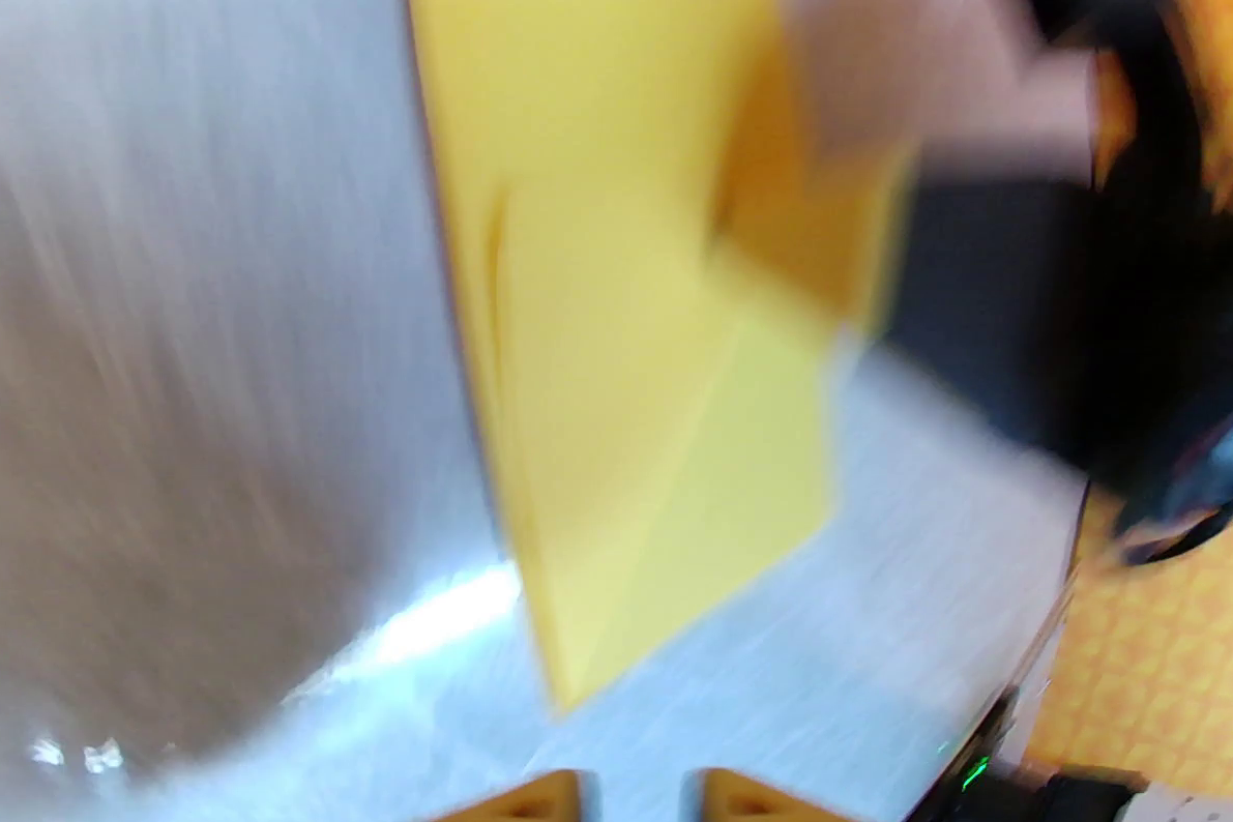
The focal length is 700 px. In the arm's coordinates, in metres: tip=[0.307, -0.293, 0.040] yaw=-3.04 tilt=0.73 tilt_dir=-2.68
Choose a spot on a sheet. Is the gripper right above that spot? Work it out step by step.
Sheet: pixel (622, 297)
Spot straight below the gripper: (461, 669)
Gap right in the picture: about 0.035 m
Gap up in the picture: about 0.062 m
Picture right, in the arm's axes = (cos(yaw), sin(yaw)) = (cos(-3.04), sin(-3.04)) = (-0.995, -0.101)
Picture up, in the arm's axes = (-sin(yaw), cos(yaw)) = (0.101, -0.995)
Move = gap right * picture right + gap up * picture up = 0.035 * (-0.995, -0.101) + 0.062 * (0.101, -0.995) = (-0.029, -0.065) m
New position = tip + move = (0.307, -0.293) + (-0.029, -0.065) = (0.278, -0.358) m
Length of the move = sqrt((-0.029)^2 + (-0.065)^2) = 0.071 m
Lined up (within 0.02 m)? 0.071 >= 0.02, so no
